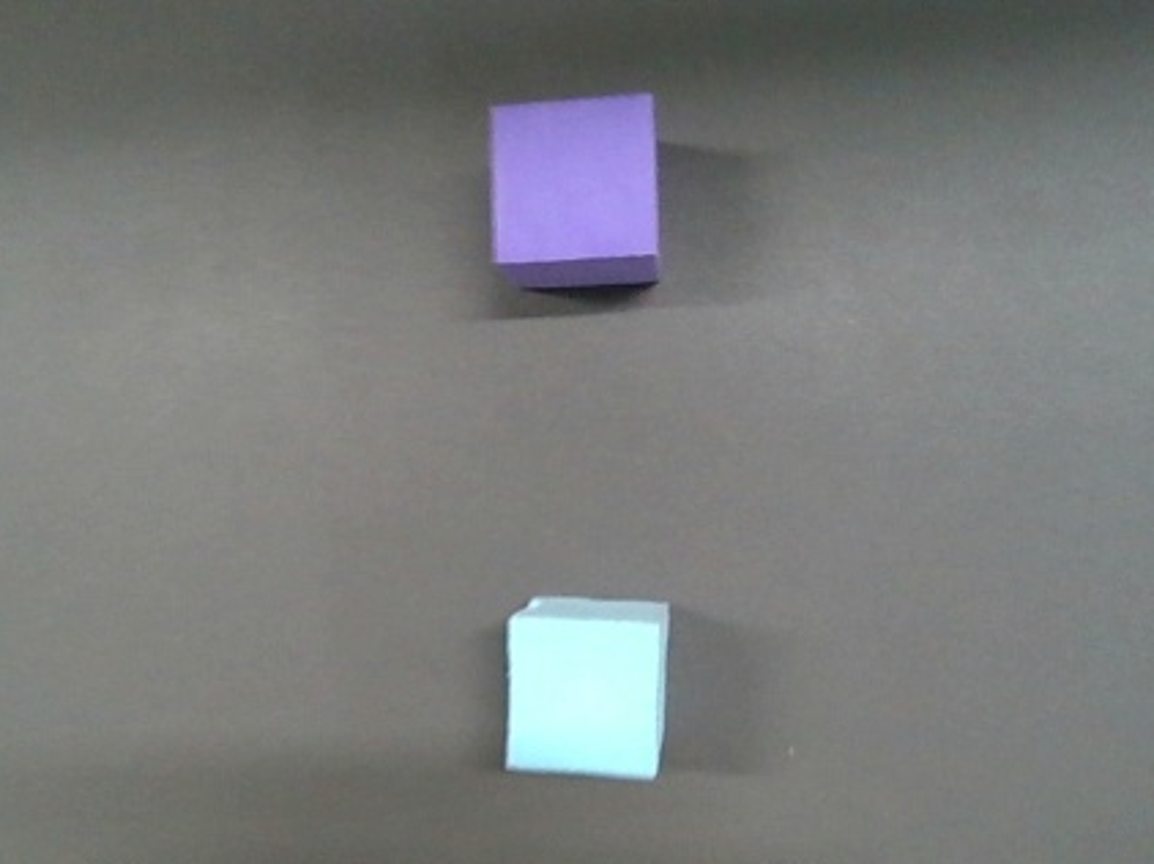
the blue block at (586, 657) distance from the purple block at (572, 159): 187 millimeters.
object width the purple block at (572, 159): 60 millimeters.
